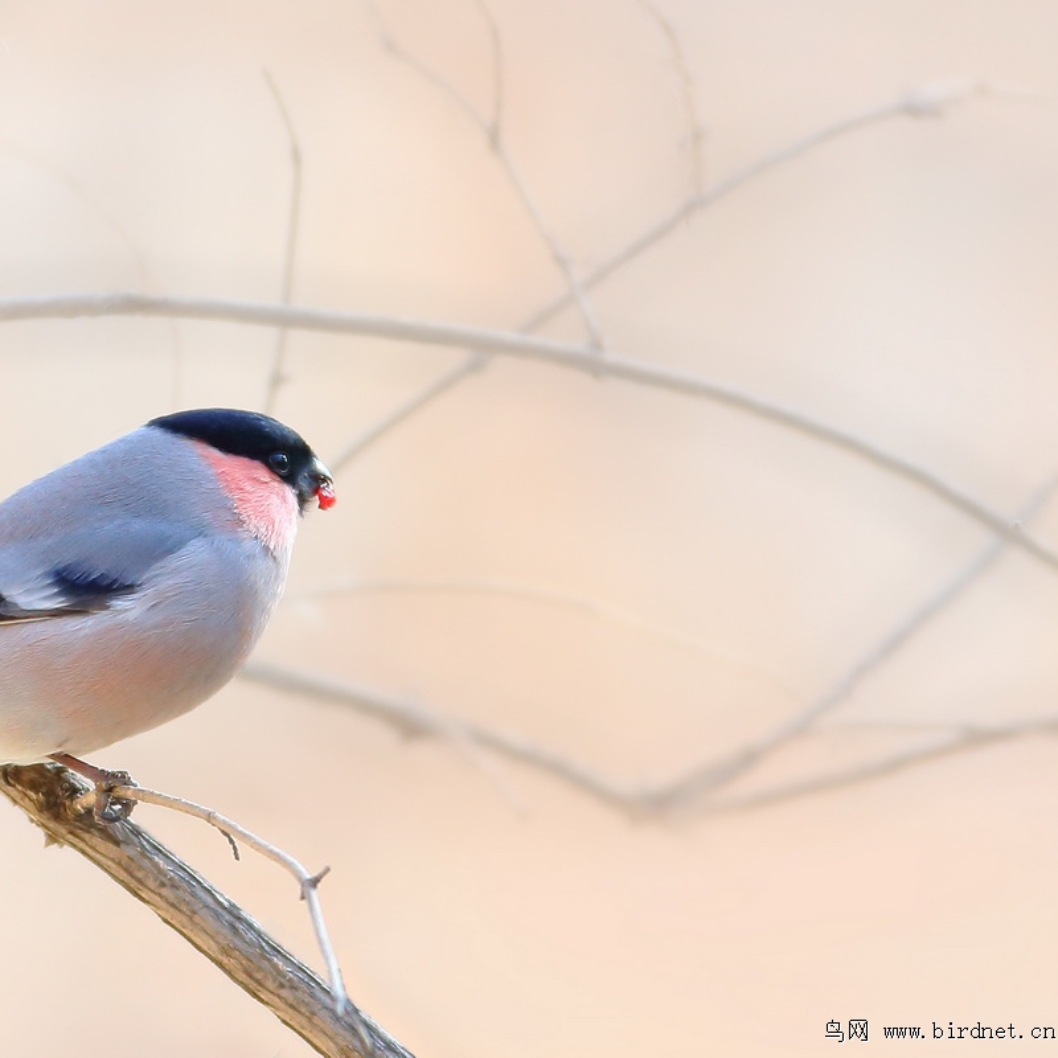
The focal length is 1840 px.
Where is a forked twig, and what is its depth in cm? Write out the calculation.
Location: (257, 845)
Edges: (132, 782), (352, 1001)
Apparent span = sqrt((352 - 132)**2 + (1001 - 782)**2) = 310 px
Physical span ~ 5.3 cm
Depth = focal length * physical span / apparent span = 1840 * 5.3 / 310 = 31.5 cm
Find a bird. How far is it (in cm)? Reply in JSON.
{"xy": [61, 605], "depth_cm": 36.6}
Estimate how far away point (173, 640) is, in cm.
36.6
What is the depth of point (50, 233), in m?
0.507
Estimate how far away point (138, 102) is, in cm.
52.1
